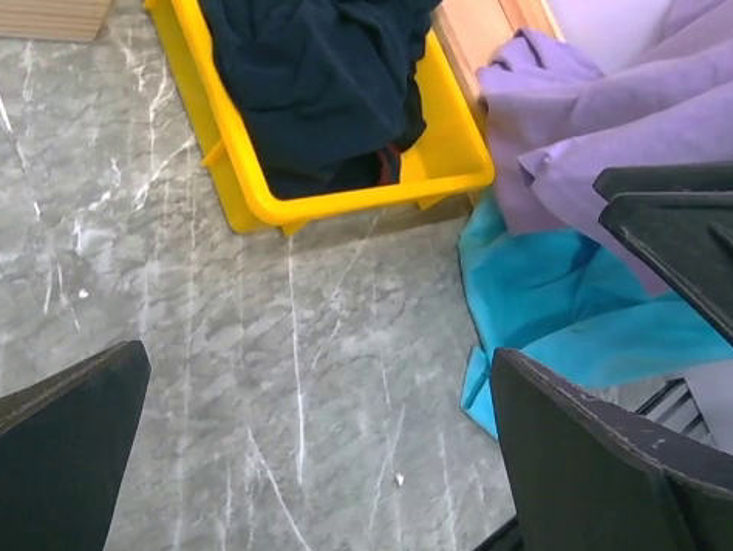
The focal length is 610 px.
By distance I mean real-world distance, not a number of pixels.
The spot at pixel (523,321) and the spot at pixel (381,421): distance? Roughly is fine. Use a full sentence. In the real scene, the spot at pixel (523,321) and the spot at pixel (381,421) are separated by 17 centimetres, point to point.
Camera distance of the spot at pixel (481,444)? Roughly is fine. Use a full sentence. Looking through the camera, the spot at pixel (481,444) is about 49 centimetres away.
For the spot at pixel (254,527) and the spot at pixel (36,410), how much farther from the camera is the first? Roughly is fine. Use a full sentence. The distance from the camera to the spot at pixel (254,527) exceeds that to the spot at pixel (36,410) by 25 centimetres.
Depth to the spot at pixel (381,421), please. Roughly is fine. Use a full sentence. The spot at pixel (381,421) is at a depth of 43 centimetres.
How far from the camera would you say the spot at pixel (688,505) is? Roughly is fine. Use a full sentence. From where the picture was taken, the spot at pixel (688,505) is about 7 centimetres away.
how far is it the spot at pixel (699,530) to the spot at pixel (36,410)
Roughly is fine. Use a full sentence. Measured point to point, the spot at pixel (699,530) and the spot at pixel (36,410) are 9 centimetres apart.
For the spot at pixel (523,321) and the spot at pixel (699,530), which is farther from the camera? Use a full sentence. Of the spot at pixel (523,321) and the spot at pixel (699,530), the camera is farther from the spot at pixel (523,321).
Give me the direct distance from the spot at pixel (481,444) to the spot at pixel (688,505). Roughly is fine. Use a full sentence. The straight-line distance between the spot at pixel (481,444) and the spot at pixel (688,505) is 44 centimetres.
